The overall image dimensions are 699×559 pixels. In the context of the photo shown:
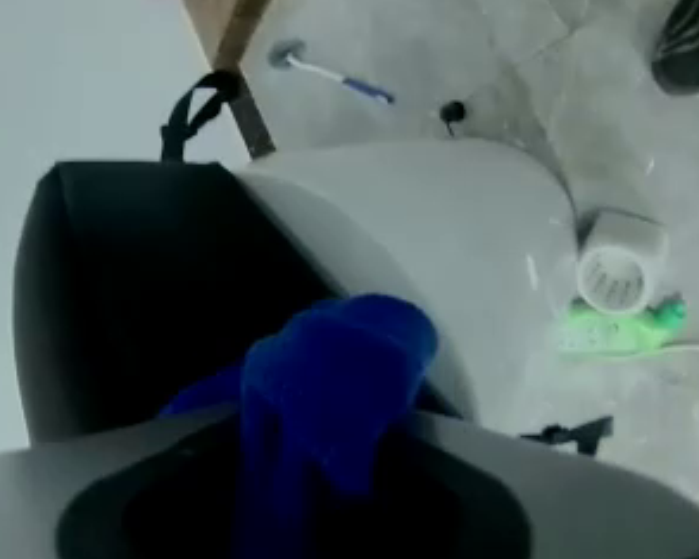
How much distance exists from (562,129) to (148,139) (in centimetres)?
95.0

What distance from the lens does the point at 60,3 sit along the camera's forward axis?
0.666m

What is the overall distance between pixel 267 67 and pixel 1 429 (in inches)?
45.69

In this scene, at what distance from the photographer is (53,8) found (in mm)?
655

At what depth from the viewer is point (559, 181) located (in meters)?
0.519

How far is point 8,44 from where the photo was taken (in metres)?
0.588

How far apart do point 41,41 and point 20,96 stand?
19.4 centimetres

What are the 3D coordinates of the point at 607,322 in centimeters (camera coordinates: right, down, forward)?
(37.2, 7.0, 47.7)

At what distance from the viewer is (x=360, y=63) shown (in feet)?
2.235

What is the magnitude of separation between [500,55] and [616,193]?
0.272 meters

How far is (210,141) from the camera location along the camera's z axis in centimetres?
98.5

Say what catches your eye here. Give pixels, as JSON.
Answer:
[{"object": "cloth", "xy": [317, 448]}, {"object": "backpack", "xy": [136, 308]}]

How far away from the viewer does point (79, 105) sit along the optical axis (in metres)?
0.717

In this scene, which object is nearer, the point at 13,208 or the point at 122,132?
the point at 13,208

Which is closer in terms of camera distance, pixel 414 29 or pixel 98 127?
pixel 414 29

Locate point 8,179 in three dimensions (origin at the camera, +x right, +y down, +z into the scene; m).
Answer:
(-0.817, -0.217, 0.612)

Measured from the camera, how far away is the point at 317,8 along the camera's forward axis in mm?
674

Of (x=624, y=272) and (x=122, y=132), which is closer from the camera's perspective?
(x=624, y=272)
